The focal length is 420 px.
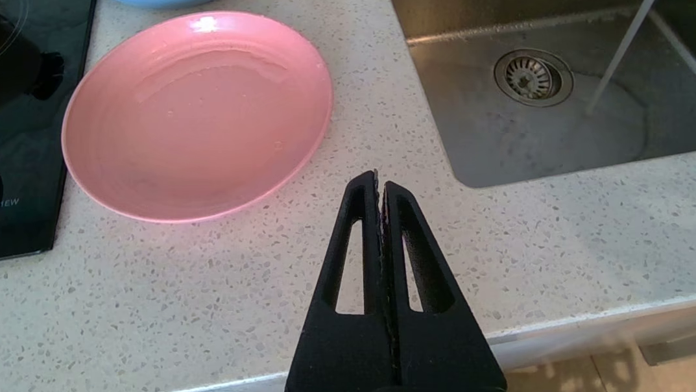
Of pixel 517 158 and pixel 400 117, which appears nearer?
pixel 400 117

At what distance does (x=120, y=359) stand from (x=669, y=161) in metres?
0.401

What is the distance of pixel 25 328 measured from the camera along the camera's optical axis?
0.265 m

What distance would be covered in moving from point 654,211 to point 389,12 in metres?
0.276

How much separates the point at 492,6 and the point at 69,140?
2.032ft

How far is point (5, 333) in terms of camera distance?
0.263 metres

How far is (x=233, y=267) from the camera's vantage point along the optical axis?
0.925 ft

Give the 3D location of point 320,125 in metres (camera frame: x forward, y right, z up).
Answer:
(0.306, -0.020, 0.051)

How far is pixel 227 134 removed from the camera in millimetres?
332

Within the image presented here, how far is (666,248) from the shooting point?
280mm

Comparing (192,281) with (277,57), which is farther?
(277,57)

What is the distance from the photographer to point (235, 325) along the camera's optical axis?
0.262m

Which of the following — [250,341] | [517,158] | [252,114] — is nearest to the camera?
[250,341]

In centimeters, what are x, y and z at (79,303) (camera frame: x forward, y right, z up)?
(27.2, -17.9, -7.2)

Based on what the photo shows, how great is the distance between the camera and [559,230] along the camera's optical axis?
0.947ft

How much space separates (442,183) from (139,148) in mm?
235

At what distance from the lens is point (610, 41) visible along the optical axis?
675 mm

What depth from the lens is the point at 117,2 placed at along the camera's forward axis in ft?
1.357

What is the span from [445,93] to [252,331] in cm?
47.7

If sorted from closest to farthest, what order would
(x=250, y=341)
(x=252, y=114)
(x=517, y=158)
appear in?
1. (x=250, y=341)
2. (x=252, y=114)
3. (x=517, y=158)

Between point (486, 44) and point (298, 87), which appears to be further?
point (486, 44)

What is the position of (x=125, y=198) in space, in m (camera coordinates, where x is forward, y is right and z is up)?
(0.289, -0.156, -0.002)

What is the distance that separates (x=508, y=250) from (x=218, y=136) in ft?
0.756
